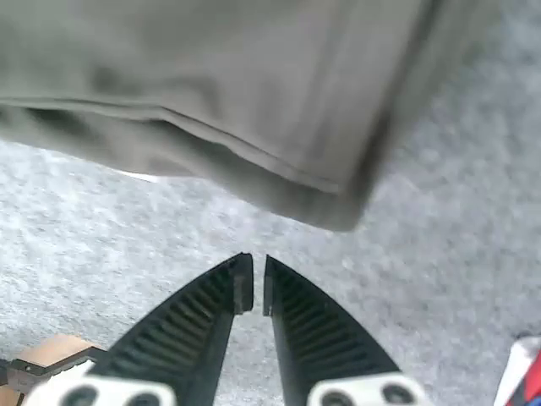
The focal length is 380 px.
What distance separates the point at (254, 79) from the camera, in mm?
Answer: 134mm
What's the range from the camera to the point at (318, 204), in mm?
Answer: 159mm
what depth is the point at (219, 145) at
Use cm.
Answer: 15.0cm
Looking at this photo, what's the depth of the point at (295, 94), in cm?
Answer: 13.4cm
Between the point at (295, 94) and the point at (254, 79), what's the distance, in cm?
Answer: 1.5cm
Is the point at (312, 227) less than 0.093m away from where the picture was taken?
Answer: no
